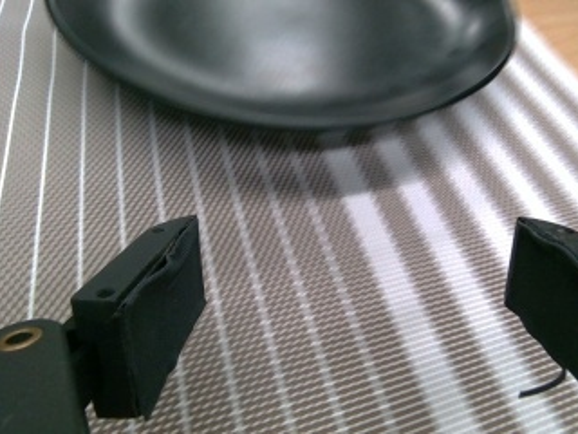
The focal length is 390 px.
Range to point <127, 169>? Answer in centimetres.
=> 14.8 cm
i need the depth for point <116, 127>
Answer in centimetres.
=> 16.0 cm
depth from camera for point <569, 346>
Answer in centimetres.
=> 6.8 cm
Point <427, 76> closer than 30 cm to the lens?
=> yes
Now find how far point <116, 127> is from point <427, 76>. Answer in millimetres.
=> 132 mm
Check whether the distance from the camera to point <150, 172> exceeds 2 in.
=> yes
